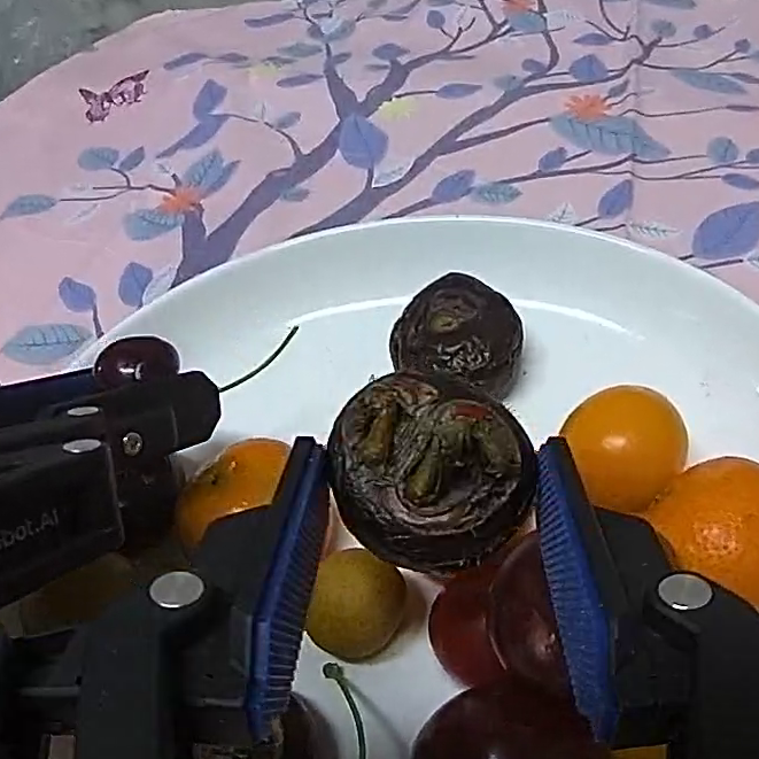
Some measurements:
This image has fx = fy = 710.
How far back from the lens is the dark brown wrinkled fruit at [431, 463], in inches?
approx. 4.4 inches
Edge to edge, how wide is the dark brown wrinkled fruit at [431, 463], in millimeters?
approx. 36 millimeters
